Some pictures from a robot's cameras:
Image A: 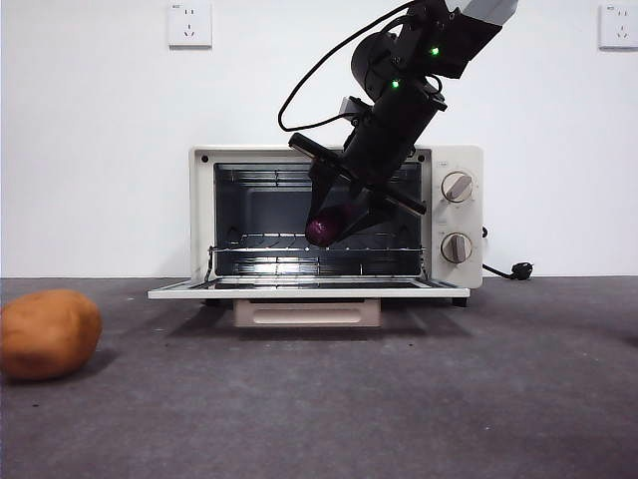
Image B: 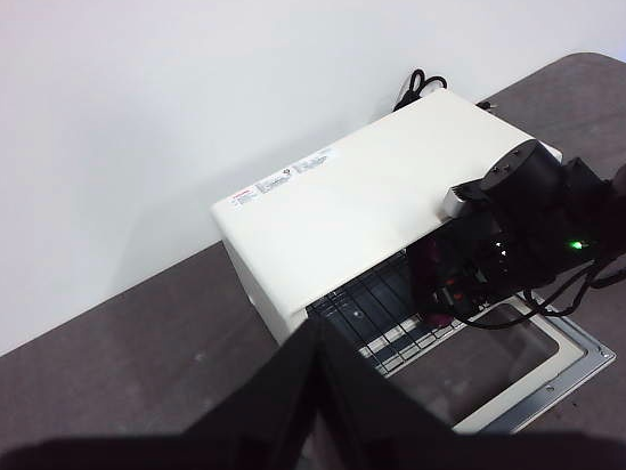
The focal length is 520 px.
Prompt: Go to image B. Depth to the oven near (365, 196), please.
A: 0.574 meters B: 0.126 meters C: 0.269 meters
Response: A

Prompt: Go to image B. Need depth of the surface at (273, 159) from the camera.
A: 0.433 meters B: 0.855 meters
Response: B

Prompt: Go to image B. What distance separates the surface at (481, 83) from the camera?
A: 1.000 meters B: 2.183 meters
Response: A

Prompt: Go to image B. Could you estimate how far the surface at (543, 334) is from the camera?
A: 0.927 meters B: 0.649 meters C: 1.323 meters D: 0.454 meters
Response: B

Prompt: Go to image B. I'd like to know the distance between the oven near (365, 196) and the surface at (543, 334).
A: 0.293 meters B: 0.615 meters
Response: A

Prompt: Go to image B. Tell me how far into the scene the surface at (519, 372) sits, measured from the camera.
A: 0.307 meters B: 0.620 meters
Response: B

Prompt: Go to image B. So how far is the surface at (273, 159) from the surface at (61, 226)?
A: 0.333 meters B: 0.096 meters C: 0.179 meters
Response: A

